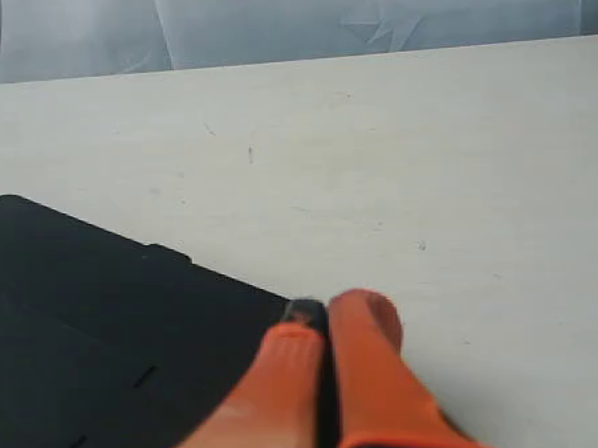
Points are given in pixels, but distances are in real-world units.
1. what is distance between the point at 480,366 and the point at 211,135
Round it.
32 cm.
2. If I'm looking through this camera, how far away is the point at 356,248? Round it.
42 cm.
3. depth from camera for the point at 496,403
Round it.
32 cm.
